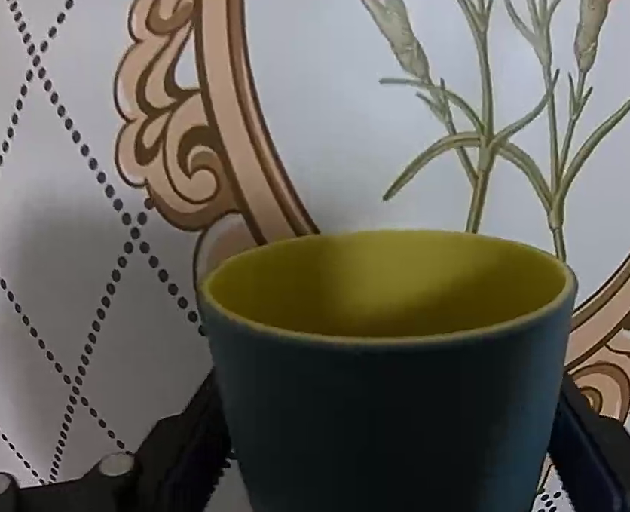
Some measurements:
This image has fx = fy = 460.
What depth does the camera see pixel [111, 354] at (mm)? I'd say 221 mm.
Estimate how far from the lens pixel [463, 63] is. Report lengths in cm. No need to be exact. Roughly 18 cm from the viewpoint.
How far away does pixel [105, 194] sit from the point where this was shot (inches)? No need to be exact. Approximately 8 in.
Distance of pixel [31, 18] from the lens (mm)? It's about 181 mm away.
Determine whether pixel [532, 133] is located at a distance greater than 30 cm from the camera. No
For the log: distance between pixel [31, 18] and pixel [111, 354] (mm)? My estimate is 177 mm.
